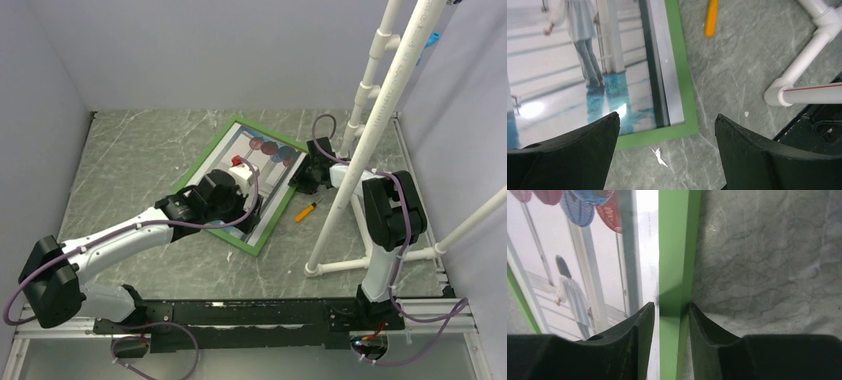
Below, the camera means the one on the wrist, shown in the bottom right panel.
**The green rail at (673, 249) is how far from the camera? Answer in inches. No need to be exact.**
roughly 5 in

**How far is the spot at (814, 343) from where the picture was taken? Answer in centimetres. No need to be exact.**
roughly 3 cm

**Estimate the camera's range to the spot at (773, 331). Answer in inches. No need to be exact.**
roughly 5 in

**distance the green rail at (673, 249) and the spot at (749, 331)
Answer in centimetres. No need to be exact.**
roughly 9 cm

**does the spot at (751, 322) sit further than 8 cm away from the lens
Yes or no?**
yes

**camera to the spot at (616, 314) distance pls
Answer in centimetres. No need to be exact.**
roughly 20 cm

